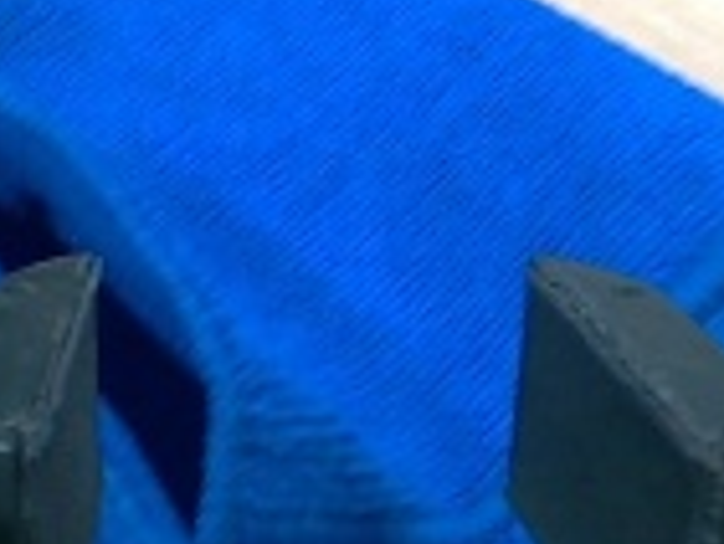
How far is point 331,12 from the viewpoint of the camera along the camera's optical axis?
0.691ft

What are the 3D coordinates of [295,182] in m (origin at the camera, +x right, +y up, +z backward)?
(-0.012, 0.015, -0.193)

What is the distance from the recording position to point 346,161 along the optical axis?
0.194 metres

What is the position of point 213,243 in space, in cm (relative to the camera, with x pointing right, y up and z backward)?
(-2.5, 0.5, -18.6)

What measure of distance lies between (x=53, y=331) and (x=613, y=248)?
11.4 centimetres

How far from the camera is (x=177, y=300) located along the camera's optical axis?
0.506 feet

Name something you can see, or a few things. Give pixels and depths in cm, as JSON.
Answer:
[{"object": "cloth", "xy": [336, 171], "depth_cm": 19.3}]

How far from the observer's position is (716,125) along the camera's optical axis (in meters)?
0.187

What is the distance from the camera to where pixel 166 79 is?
0.203 m

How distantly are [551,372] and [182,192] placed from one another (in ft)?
0.359

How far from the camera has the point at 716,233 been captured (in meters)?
0.175

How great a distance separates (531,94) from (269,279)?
55 mm

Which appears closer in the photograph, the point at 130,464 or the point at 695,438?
the point at 695,438

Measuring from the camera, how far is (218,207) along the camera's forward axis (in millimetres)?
190

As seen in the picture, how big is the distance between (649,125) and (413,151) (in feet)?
0.125

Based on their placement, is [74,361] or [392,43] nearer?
[74,361]

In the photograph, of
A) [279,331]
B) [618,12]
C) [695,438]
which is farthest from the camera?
[618,12]

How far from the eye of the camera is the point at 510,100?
0.195 metres
